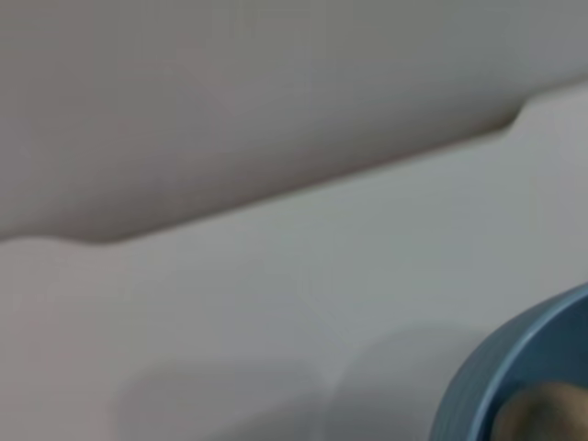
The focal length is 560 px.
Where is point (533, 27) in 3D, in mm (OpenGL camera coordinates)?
(178, 142, -409)

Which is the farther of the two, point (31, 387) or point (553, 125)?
point (553, 125)

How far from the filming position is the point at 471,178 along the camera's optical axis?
0.426 m

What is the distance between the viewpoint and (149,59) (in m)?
0.304

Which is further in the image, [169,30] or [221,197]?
[221,197]

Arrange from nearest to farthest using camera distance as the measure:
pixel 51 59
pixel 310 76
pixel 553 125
1. pixel 51 59
2. pixel 310 76
3. pixel 553 125

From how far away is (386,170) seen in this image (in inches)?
16.79

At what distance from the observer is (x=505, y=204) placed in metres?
0.410

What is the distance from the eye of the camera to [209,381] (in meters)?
0.310

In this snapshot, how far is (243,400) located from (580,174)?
0.308m

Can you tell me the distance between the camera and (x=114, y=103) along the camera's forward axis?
0.317m

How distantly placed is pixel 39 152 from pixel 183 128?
84 mm

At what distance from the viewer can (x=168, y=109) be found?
13.24 inches

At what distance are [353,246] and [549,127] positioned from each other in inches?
8.50

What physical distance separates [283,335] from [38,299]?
148 millimetres

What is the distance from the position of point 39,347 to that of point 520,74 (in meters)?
0.401

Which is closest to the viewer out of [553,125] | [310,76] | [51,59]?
[51,59]

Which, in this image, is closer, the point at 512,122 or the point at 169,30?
the point at 169,30

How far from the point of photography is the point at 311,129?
40.4 centimetres

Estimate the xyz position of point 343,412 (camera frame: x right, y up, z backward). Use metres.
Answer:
(0.030, -0.103, -0.305)

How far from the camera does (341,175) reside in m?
0.461

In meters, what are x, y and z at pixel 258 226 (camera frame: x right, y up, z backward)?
(-0.020, -0.002, -0.384)

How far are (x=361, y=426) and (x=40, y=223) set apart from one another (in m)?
0.235
